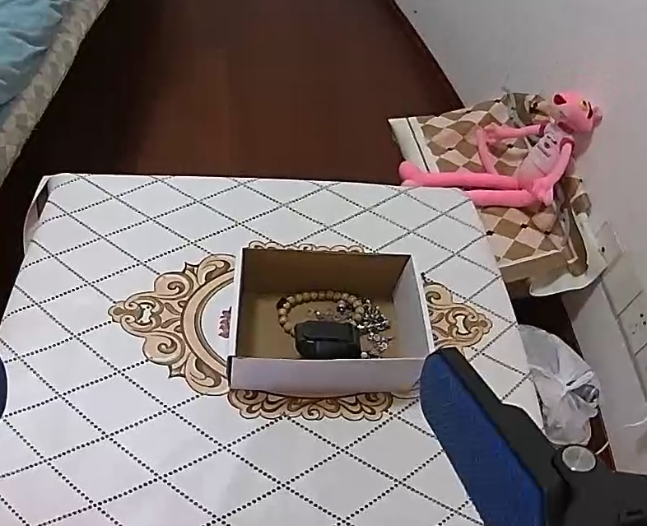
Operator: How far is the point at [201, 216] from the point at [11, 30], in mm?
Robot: 478 millimeters or so.
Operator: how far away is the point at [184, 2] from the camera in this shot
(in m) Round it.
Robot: That's 1.95 meters.
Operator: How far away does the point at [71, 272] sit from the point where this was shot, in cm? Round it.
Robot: The depth is 51 centimeters.
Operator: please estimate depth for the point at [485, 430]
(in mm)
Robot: About 93 millimeters.
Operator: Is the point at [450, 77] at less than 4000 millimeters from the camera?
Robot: Yes
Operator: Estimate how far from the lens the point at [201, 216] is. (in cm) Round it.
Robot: 60 centimeters, roughly.
